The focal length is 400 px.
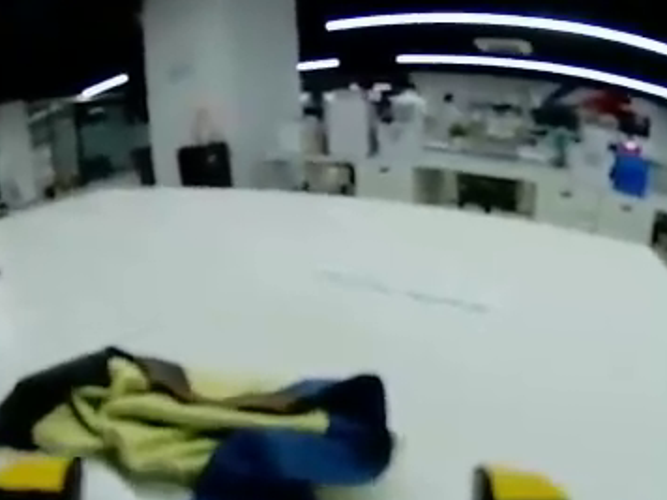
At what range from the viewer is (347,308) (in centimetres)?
51.0

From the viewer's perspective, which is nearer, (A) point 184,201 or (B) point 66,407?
(B) point 66,407

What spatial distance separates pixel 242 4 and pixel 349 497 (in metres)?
3.400

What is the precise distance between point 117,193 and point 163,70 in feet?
6.422

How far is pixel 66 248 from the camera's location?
2.672ft

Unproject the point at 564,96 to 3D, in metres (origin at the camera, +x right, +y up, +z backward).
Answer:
(3.564, 2.334, -4.899)

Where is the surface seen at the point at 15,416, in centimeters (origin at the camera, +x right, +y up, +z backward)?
(-27.2, -14.3, -23.7)

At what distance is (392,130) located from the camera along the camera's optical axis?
253.5cm

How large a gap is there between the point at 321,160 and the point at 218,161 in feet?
2.497

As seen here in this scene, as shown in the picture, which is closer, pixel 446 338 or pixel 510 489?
pixel 510 489

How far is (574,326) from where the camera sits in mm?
445

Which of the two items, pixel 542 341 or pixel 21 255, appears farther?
pixel 21 255

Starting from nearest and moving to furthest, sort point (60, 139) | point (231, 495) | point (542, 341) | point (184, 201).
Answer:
point (231, 495) < point (542, 341) < point (184, 201) < point (60, 139)

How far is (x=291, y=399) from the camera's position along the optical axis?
26.5 centimetres

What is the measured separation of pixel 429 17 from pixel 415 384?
195.91 inches

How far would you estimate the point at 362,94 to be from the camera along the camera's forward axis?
8.088ft

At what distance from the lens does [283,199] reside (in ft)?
3.851

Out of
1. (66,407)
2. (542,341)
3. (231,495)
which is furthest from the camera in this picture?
(542,341)

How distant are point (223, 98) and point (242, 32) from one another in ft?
2.051

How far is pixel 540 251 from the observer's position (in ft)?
2.344

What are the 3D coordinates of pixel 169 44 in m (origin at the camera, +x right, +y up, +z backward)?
(-1.312, 1.803, -2.828)

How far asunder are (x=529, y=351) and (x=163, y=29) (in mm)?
3566

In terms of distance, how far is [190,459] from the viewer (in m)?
0.235
